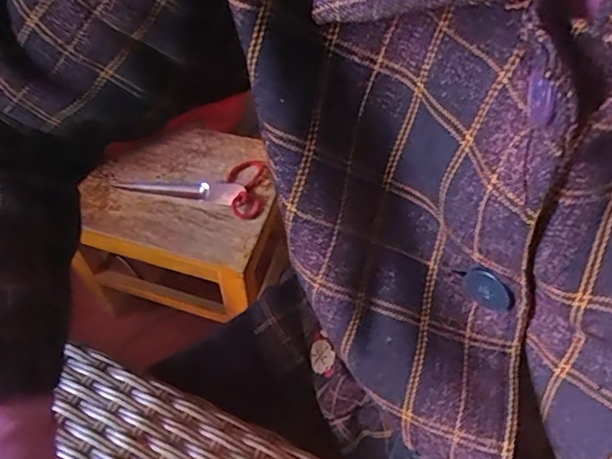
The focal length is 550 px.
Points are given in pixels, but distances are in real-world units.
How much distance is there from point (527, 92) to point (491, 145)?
0.062 ft

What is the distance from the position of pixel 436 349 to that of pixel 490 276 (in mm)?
37

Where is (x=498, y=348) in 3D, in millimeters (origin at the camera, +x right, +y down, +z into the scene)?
(79, 49, 237)

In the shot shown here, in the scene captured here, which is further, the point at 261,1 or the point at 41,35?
the point at 41,35

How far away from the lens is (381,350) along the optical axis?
9.02 inches

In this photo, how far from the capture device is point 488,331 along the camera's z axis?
0.237m

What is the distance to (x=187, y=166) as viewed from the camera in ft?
2.274

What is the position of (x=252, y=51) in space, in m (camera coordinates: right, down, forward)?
(-0.019, -0.064, 0.194)

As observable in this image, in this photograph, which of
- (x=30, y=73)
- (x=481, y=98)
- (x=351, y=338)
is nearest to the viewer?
(x=481, y=98)

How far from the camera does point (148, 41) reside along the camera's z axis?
0.823 ft

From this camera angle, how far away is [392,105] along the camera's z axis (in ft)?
0.722

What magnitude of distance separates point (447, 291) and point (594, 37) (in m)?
0.120

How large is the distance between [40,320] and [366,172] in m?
0.194

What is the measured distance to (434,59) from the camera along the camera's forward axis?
197 millimetres

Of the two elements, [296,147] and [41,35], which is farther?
[41,35]

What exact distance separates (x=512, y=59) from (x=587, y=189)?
0.147ft

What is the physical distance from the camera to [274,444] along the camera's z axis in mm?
376

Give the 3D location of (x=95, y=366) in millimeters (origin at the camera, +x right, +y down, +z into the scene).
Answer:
(-162, 106, 406)

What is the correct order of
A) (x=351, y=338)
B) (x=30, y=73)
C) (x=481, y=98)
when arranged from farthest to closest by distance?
(x=30, y=73), (x=351, y=338), (x=481, y=98)

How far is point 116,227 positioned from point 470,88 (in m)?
0.533

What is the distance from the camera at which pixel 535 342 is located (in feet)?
0.758

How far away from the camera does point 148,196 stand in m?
0.666
